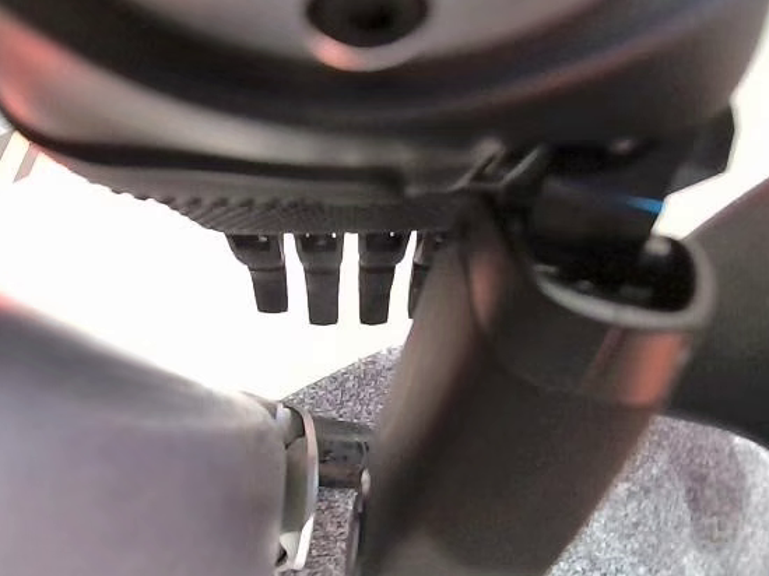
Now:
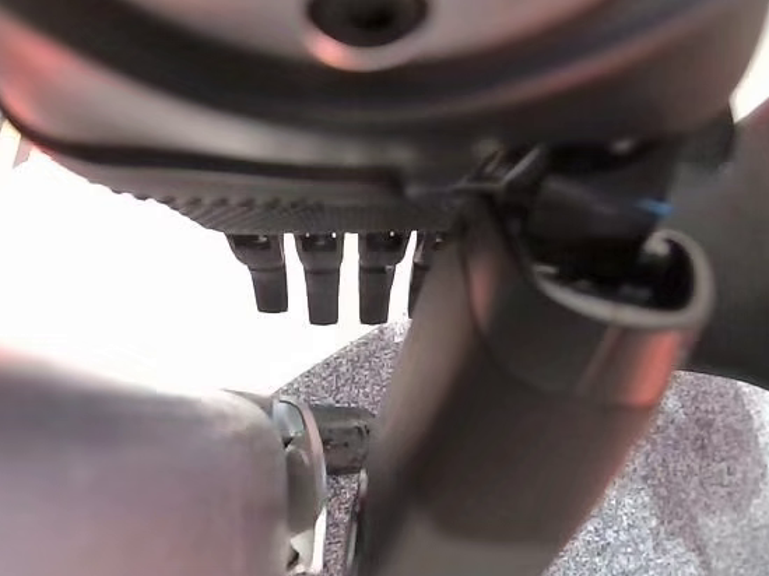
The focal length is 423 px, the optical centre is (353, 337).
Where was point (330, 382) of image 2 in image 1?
[335, 396]
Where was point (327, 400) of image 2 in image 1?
[331, 413]
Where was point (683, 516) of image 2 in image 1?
[671, 567]
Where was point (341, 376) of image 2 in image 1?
[347, 392]
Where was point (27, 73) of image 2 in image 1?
on the gripper
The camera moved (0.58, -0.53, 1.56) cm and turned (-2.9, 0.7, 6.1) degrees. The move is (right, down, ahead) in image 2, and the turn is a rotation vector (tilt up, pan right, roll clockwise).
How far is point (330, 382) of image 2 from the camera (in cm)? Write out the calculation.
In image 1: (335, 396)
Lens distortion: small
Corrected for the turn = (335, 396) rotated by (2.9, -0.7, -6.1) degrees = (335, 376)
Parallax in y = 376 − 382 = -6 px, too small to triangulate
Estimated depth ≈ 49.4 cm
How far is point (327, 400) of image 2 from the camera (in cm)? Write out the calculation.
In image 1: (331, 413)
Lens distortion: small
Corrected for the turn = (331, 413) rotated by (2.9, -0.7, -6.1) degrees = (333, 393)
Parallax in y = 393 − 400 = -7 px, too small to triangulate
Estimated depth ≈ 48.8 cm
